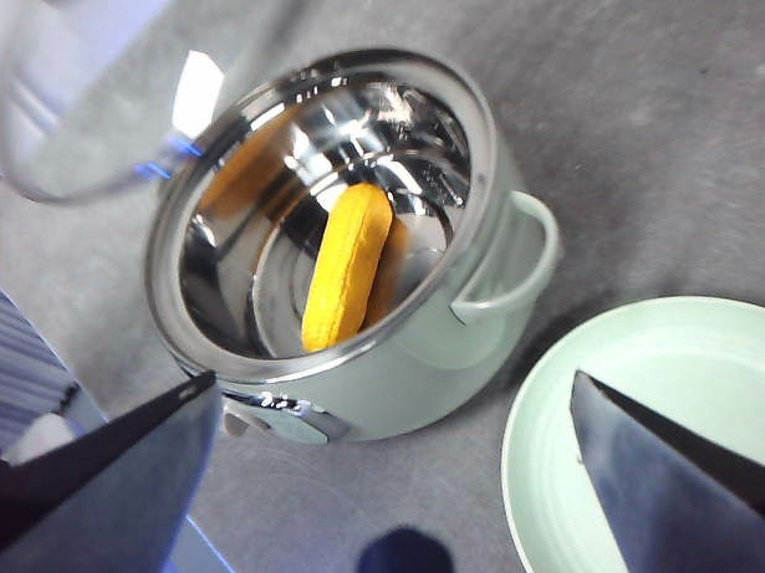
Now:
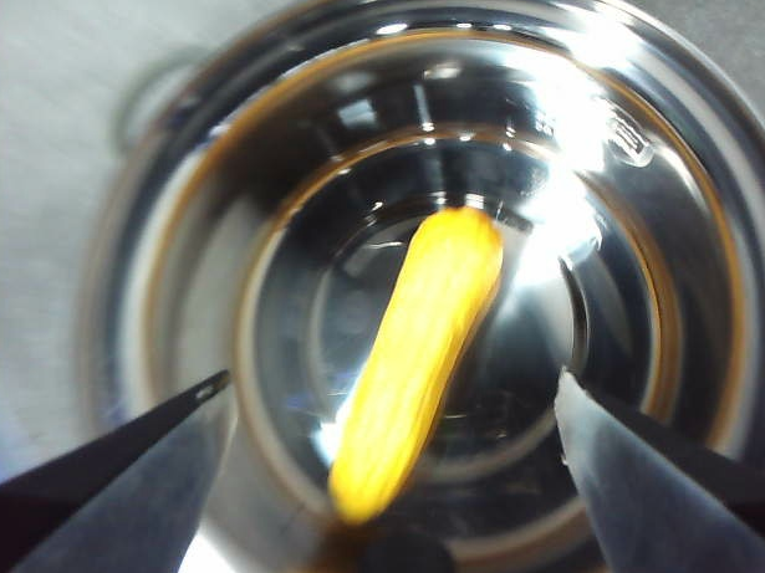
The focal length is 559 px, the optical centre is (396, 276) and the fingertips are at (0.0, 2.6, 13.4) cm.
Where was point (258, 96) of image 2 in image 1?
[236, 147]
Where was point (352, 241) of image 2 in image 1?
[314, 234]
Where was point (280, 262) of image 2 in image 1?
[276, 246]
